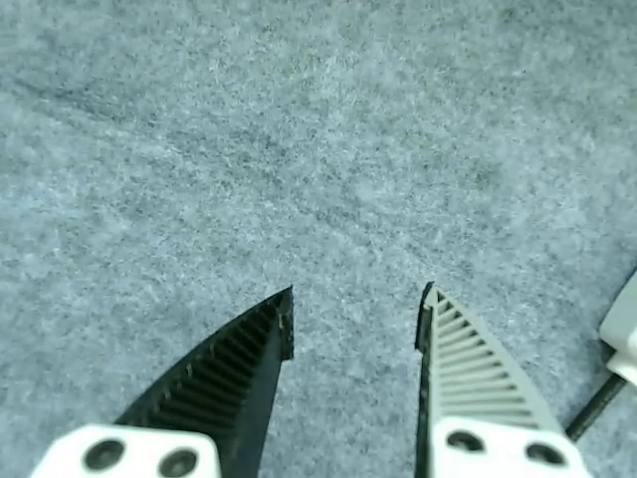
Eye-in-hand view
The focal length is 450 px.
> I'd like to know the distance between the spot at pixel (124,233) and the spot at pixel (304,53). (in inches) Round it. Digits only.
3
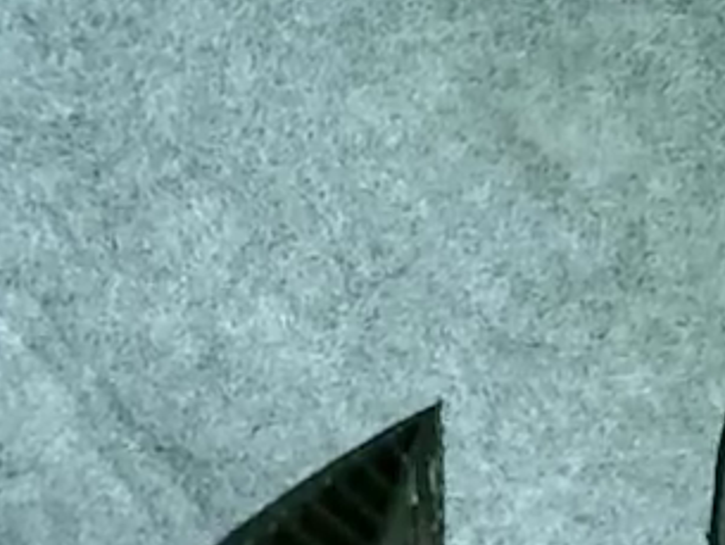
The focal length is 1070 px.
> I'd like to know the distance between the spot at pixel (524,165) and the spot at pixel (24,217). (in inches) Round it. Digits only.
3
